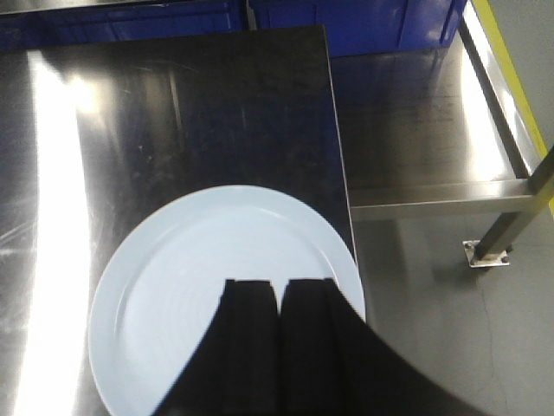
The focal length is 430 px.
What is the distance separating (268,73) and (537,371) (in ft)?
3.309

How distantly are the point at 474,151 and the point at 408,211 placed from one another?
0.657 feet

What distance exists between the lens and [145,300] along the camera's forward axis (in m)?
0.312

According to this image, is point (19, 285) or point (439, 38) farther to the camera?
point (439, 38)

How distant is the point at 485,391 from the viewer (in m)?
1.004

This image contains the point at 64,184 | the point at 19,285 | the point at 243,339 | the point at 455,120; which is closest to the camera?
the point at 243,339

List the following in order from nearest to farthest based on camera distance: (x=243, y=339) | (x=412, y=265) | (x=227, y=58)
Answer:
(x=243, y=339) < (x=227, y=58) < (x=412, y=265)

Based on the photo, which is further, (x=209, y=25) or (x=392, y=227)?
(x=392, y=227)

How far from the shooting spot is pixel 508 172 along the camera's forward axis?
2.756ft

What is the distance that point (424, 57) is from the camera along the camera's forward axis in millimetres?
1054

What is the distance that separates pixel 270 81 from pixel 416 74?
700 mm

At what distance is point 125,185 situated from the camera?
0.373 m

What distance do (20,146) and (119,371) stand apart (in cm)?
24.4

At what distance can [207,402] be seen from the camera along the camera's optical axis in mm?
73

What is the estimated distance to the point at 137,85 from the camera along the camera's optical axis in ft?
1.439

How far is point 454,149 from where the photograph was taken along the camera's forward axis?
884 mm

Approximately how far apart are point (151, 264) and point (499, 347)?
40.28 inches

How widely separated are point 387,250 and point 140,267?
1002mm

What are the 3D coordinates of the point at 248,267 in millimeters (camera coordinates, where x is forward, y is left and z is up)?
(321, 22, -54)

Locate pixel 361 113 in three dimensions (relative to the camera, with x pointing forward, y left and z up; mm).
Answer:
(969, -188, 185)

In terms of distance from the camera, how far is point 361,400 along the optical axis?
0.070 metres

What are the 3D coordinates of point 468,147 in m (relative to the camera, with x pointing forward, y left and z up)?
(0.884, -0.389, 0.097)

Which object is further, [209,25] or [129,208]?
[209,25]
